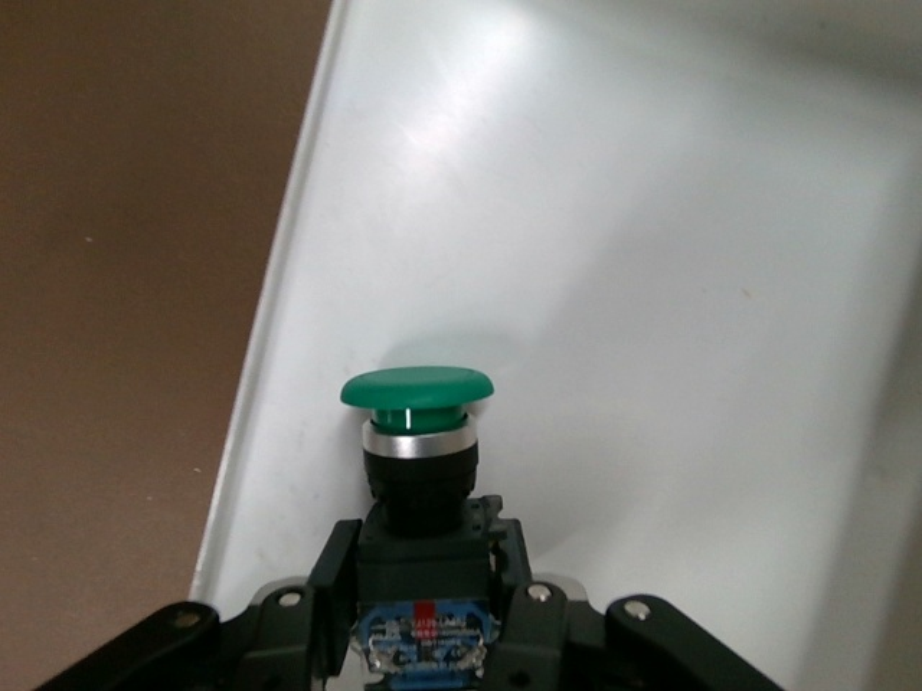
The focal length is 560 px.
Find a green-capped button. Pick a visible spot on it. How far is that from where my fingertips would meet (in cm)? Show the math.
Where the fingertips would meet: pixel (427, 550), depth ≈ 16.4 cm
Green-capped button: pixel (411, 399), depth ≈ 13.1 cm
Forward = object depth - fingertip depth = 13.1 - 16.4 = -3.3 cm
Right of the fingertips ≈ -0.2 cm
Down from the fingertips ≈ -4.8 cm
Total distance = √(forward² + right² + down²) = √((-3.3)² + (-0.2)² + (-4.8)²) = 5.8 cm
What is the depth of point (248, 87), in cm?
22.7
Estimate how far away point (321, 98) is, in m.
0.159
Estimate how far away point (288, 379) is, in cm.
16.5
